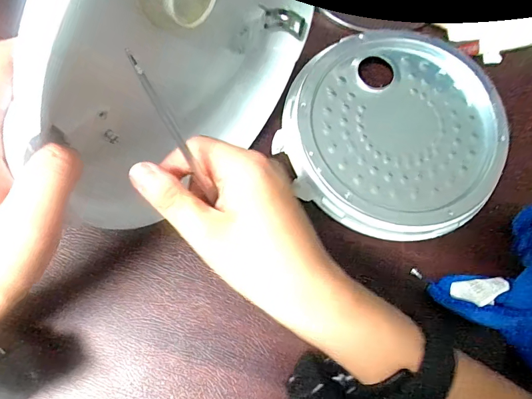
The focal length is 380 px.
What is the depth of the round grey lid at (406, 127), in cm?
33.5
